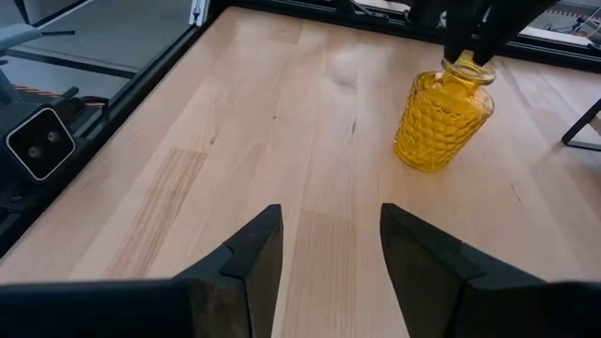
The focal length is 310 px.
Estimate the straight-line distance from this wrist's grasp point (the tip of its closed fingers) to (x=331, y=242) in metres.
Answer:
0.133

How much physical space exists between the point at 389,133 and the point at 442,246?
0.282 m

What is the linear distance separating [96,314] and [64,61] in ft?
7.932

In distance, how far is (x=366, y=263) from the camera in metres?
0.227

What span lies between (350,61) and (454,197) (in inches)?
10.27

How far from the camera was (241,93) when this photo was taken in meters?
0.361

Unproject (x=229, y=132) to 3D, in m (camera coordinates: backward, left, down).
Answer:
(-0.310, 0.071, -0.038)

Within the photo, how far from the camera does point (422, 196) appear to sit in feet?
0.921

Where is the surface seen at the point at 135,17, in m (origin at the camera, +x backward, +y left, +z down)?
(-2.409, 1.303, -1.217)

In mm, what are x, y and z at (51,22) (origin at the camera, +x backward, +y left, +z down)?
(-2193, 1796, -1074)

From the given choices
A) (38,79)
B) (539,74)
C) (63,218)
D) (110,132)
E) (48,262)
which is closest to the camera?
(48,262)

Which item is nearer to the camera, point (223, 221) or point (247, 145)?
point (223, 221)

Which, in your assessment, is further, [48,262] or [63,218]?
[63,218]

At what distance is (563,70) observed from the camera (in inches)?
20.79

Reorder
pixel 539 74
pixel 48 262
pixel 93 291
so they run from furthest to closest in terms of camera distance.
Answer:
pixel 539 74, pixel 48 262, pixel 93 291

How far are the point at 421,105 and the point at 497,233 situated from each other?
0.129 m

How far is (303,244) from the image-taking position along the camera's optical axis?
0.232 m

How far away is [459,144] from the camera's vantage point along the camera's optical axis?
27.7cm

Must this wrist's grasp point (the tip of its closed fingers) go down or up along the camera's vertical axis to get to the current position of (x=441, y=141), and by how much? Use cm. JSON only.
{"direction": "up", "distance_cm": 4.5}

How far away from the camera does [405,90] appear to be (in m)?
0.413

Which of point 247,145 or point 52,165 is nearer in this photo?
point 52,165

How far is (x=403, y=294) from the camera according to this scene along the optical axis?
0.088 meters

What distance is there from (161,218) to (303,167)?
0.421ft

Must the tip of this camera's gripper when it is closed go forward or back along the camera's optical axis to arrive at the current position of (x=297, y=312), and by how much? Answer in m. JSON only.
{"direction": "forward", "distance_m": 0.088}

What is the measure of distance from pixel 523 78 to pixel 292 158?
435 mm

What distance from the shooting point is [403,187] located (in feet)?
0.940

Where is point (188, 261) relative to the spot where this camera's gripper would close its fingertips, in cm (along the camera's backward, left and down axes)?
(-10.3, 8.8, 4.5)
